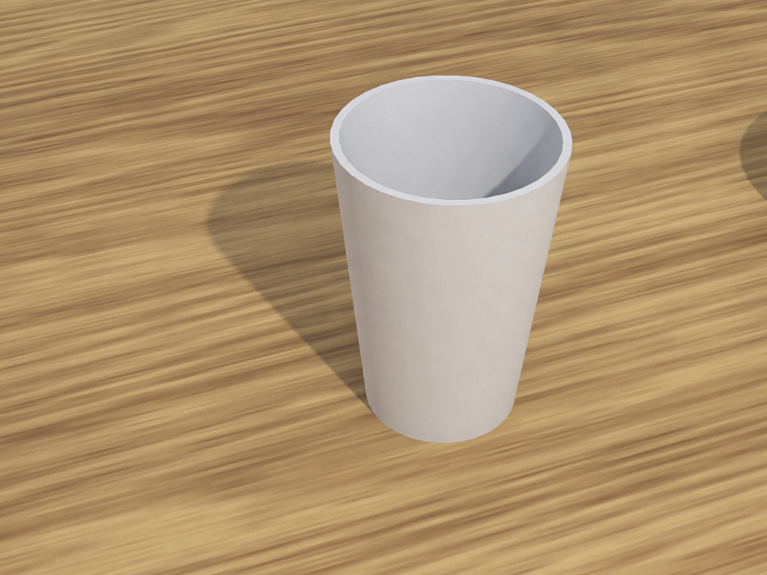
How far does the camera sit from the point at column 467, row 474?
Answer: roughly 53.7 centimeters
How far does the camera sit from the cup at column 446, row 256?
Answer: roughly 48.5 centimeters
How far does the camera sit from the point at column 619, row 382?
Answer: roughly 57.7 centimeters
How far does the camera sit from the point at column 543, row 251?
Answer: roughly 50.9 centimeters
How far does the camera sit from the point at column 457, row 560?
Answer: roughly 50.5 centimeters
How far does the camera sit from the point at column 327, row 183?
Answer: roughly 68.3 centimeters
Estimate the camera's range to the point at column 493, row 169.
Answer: roughly 54.5 centimeters
